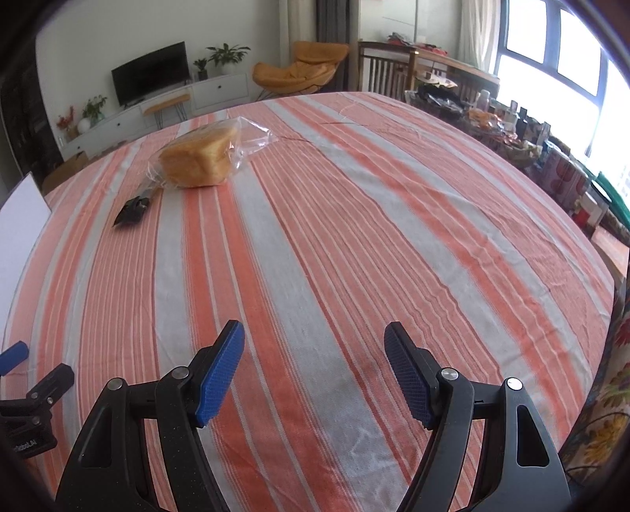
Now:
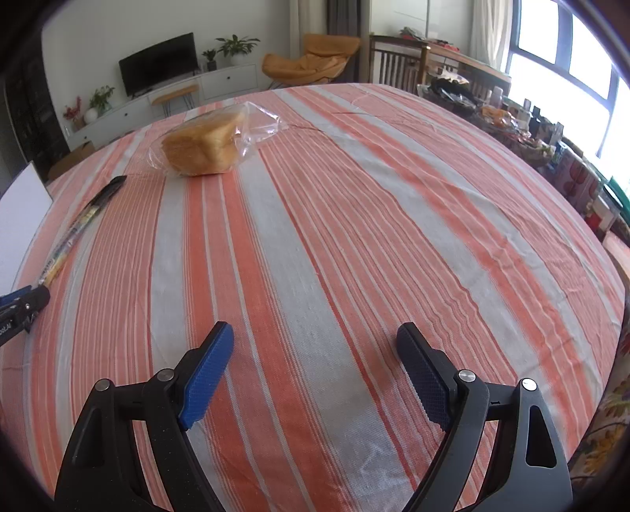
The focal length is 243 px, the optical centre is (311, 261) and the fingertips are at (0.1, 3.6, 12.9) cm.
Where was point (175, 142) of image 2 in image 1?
[171, 156]
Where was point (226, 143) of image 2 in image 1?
[220, 156]
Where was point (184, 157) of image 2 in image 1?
[181, 170]
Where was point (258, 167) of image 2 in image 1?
[251, 179]
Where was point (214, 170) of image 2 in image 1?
[209, 182]
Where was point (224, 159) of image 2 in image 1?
[219, 172]
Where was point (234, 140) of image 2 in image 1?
[228, 154]
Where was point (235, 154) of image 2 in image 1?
[229, 167]
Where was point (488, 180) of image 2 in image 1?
[471, 183]
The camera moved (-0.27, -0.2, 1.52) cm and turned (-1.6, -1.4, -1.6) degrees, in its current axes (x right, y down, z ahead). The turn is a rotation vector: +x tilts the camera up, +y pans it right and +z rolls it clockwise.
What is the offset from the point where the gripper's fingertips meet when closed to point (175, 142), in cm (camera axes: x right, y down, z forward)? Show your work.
Match in image 1: (171, 156)
Lens distortion: too large to triangulate
Depth by eye ≈ 18.3 cm
Right of the camera ≈ -12.9 cm
Down from the camera ≈ -11.2 cm
From the fingertips = (right, down, depth) - fingertips = (-12.9, -11.2, 18.3) - (0.1, 3.6, 12.9) = (-13.0, -14.8, 5.4) cm
Between the fingers? no
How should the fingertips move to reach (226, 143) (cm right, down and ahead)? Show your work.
Match in image 1: (220, 156)
Lens distortion: too large to triangulate
Depth by eye ≈ 19.4 cm
Right of the camera ≈ -7.8 cm
Down from the camera ≈ -10.8 cm
From the fingertips = (right, down, depth) - fingertips = (-7.8, -10.8, 19.4) - (0.1, 3.6, 12.9) = (-7.9, -14.4, 6.5) cm
Between the fingers? no
